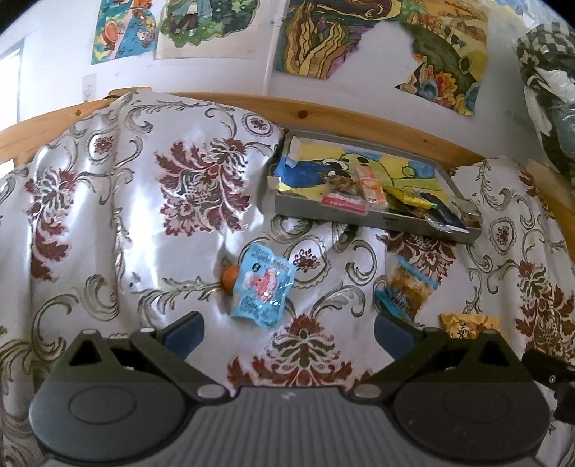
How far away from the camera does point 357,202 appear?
0.36 metres

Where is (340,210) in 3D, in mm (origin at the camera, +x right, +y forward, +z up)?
(71, 364, 54)

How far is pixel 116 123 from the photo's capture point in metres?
0.32

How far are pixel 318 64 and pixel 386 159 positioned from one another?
270 mm

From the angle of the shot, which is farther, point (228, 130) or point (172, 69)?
point (172, 69)

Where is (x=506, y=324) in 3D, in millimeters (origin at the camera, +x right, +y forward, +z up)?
(305, 271, -106)

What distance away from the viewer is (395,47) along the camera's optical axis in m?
0.46

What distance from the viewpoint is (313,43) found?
18.49 inches

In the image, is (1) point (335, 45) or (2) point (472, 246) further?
(1) point (335, 45)

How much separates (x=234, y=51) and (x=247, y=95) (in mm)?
133

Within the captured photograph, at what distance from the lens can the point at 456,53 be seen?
430 mm

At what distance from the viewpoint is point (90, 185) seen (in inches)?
10.74

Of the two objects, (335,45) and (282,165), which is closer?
(282,165)

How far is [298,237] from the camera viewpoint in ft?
1.20

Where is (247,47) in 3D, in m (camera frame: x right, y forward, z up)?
(-0.099, 0.478, 0.463)

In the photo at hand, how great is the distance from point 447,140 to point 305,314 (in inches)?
21.02

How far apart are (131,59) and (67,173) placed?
0.47 metres

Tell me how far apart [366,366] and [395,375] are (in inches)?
8.64

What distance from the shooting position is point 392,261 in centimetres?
35.1

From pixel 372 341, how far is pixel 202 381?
10.34 inches

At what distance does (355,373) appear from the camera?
248 mm

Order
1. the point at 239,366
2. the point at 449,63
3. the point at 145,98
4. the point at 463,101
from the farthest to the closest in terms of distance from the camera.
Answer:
the point at 463,101, the point at 449,63, the point at 145,98, the point at 239,366

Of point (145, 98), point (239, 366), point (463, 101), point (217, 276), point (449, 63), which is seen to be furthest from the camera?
point (463, 101)
